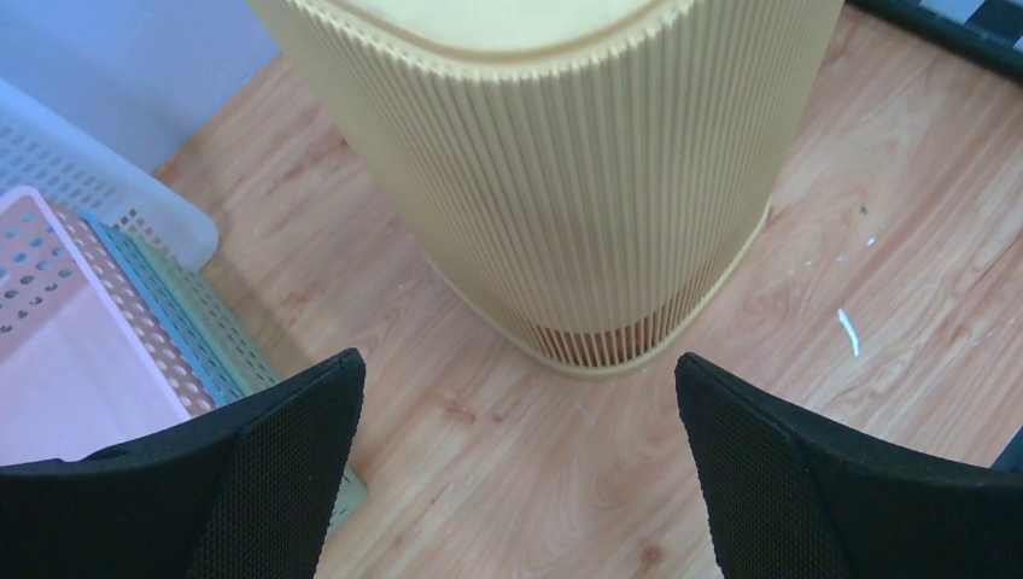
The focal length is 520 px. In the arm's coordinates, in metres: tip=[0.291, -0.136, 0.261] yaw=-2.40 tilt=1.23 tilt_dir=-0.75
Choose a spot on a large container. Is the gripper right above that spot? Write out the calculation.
Large container: pixel (570, 129)
Spot straight below the gripper: (593, 436)
Offset right in the picture: about 0.019 m, ignoring height (the point only appears left of the landing spot because of the viewpoint)
Offset up in the picture: about 0.057 m
Picture right, in the arm's axes = (cos(yaw), sin(yaw)) = (cos(-2.40), sin(-2.40)) = (-0.737, -0.675)
Picture up, in the arm's axes = (-sin(yaw), cos(yaw)) = (0.675, -0.737)
Move = offset right * picture right + offset up * picture up = 0.019 * (-0.737, -0.675) + 0.057 * (0.675, -0.737) = (0.024, -0.055) m
New position = tip + move = (0.291, -0.136) + (0.024, -0.055) = (0.315, -0.191) m
Length of the move = sqrt(0.024^2 + (-0.055)^2) = 0.060 m
Lined up (within 0.02 m)? 0.060 >= 0.02, so no
